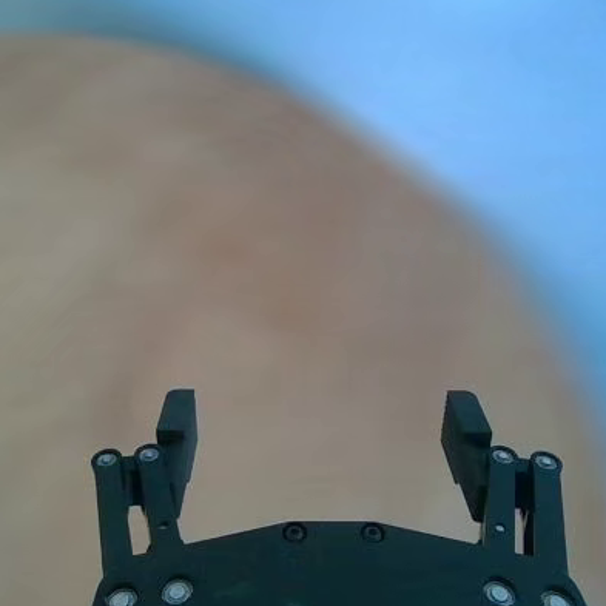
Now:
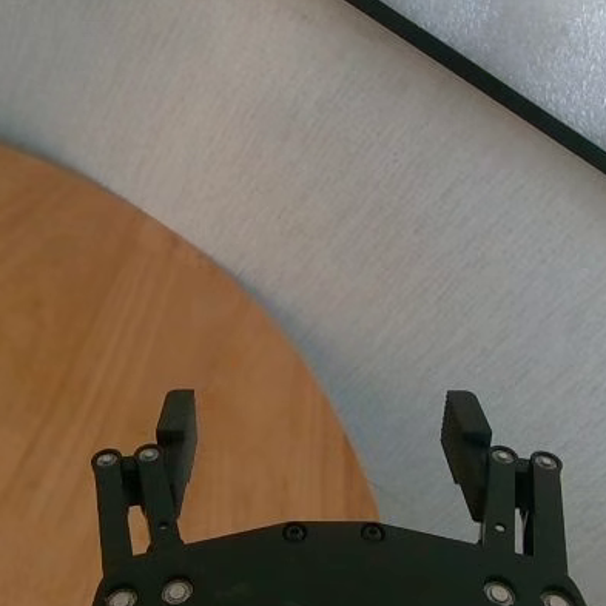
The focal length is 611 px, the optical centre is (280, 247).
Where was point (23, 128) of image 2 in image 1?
[288, 63]
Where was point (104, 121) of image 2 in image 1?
[365, 54]
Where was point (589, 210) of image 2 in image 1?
out of view
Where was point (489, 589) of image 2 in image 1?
on the gripper
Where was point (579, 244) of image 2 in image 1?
out of view
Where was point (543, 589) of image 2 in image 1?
on the gripper
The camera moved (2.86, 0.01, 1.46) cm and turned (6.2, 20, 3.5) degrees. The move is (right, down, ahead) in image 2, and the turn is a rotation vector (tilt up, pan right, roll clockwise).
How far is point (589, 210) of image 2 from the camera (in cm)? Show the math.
In image 1: out of view, so can't triangulate
Estimated depth ~ 42.4 cm
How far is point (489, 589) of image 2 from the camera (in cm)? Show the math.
In image 1: it moves with the camera, so can't triangulate
Estimated depth ~ 9.6 cm
